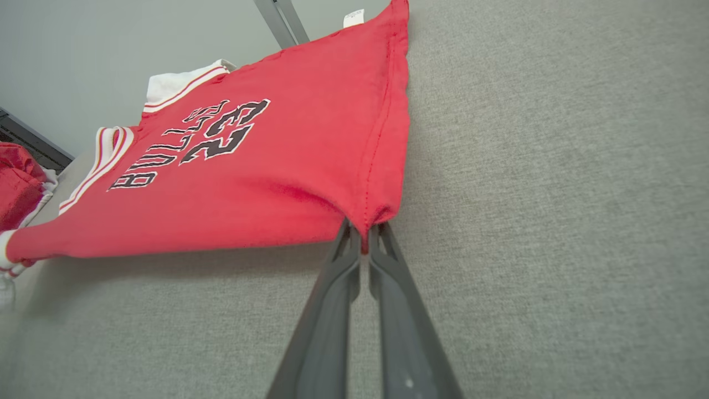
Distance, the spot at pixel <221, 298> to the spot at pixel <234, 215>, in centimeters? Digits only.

5.4

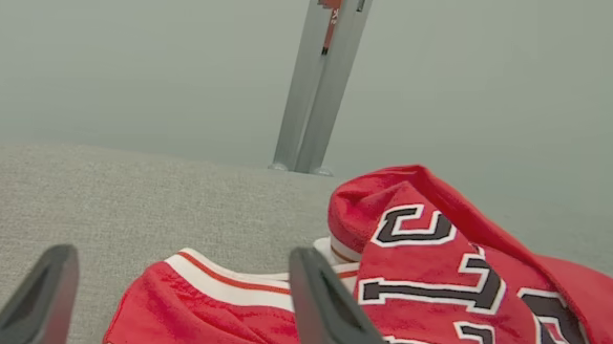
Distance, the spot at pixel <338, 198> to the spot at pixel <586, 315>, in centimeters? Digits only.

12.9

